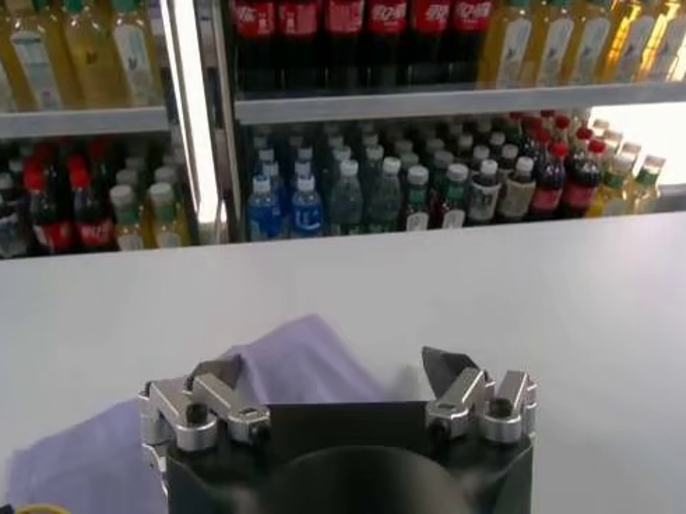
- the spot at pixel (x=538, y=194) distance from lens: 94 cm
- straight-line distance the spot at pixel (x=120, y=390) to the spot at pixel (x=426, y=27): 74 cm
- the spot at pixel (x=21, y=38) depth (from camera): 66 cm
